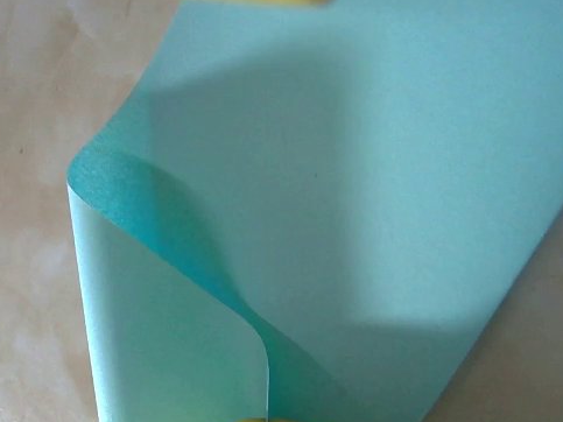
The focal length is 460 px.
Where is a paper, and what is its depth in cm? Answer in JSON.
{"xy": [352, 166], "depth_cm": 9.1}
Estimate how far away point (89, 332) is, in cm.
11.9
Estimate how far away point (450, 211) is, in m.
0.083
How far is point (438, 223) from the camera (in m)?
0.083
